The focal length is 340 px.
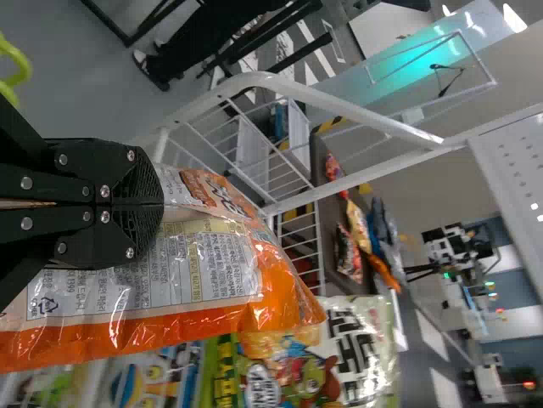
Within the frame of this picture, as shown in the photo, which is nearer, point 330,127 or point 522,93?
point 522,93

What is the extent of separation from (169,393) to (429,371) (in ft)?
17.808

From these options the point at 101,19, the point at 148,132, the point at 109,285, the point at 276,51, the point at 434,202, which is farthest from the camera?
the point at 276,51

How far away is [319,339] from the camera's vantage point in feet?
1.250

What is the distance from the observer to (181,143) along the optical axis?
1.955 m

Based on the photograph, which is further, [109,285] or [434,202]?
[434,202]

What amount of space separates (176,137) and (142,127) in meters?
0.245

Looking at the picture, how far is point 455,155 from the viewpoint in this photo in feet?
6.259

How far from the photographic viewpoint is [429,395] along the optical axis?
4.451 meters

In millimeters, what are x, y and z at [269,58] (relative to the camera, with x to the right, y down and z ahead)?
(-64, -1550, 3588)

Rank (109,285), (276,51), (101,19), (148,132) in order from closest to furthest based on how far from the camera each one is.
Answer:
1. (109,285)
2. (148,132)
3. (101,19)
4. (276,51)

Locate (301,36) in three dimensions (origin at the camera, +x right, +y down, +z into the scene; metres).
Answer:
(0.397, -2.499, 5.032)

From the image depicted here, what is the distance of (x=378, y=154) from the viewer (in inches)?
81.45

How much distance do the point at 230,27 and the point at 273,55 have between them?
2.172 m

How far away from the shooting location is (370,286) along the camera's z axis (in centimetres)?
151.9

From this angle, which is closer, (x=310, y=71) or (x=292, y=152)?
(x=292, y=152)

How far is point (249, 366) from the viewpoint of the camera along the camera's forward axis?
0.359 meters

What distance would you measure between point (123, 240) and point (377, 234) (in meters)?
1.627

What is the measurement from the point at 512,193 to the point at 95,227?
44.7 centimetres

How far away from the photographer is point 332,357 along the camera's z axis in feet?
1.217

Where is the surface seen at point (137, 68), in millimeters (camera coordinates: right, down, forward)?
(-738, -719, 1785)

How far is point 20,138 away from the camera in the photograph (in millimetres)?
99

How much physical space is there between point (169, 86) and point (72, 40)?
55.0cm
